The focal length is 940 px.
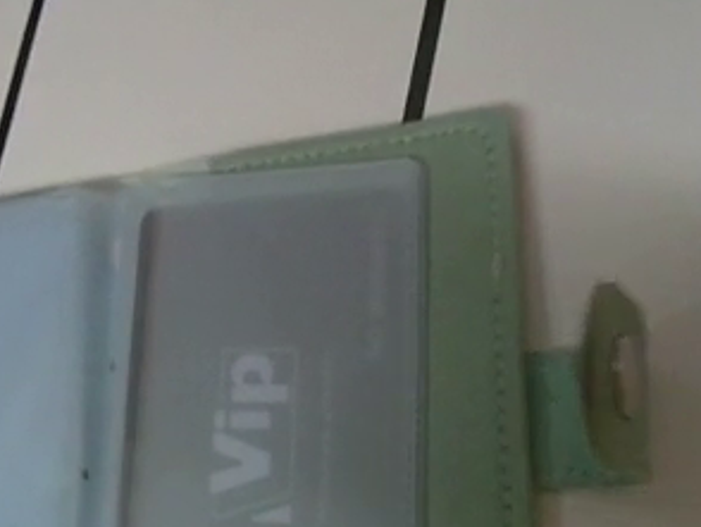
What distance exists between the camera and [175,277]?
180 mm

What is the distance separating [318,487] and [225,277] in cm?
4.3

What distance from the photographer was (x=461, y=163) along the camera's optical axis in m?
0.166

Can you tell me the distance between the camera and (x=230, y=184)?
7.16 inches

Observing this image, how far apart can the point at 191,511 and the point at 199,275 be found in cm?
4.4

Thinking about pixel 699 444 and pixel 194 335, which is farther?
pixel 194 335

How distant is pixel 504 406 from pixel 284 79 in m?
0.078

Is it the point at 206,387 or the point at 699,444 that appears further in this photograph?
the point at 206,387

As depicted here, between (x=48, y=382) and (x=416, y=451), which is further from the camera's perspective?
(x=48, y=382)

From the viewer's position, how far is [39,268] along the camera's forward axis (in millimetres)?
194

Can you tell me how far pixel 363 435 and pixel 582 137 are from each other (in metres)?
0.062

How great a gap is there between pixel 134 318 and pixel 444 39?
0.259 feet

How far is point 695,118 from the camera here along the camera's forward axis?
15.6 centimetres

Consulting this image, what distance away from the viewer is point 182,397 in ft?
0.565

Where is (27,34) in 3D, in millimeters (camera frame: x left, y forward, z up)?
(77, 217, 54)

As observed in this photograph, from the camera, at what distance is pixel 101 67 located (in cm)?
20.6

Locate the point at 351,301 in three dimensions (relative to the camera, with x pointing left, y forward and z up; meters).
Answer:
(0.000, 0.163, -0.007)

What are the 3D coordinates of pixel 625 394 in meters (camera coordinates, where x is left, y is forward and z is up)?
(-0.042, 0.149, -0.020)

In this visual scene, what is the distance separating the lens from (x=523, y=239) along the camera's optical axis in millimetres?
162

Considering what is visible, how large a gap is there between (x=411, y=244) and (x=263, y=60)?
0.055m

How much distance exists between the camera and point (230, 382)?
0.555 feet
